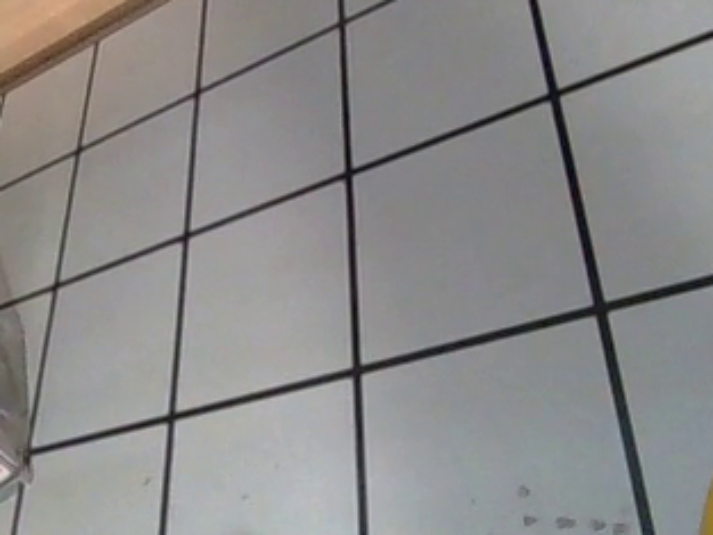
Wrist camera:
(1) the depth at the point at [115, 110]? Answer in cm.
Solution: 56.0
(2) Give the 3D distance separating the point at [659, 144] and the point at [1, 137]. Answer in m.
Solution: 0.465
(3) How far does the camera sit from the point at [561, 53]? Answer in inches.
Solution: 15.5
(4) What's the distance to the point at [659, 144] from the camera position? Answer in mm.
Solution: 350
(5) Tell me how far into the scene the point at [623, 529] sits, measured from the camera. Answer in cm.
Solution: 30.0
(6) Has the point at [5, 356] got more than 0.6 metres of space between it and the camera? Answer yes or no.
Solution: no
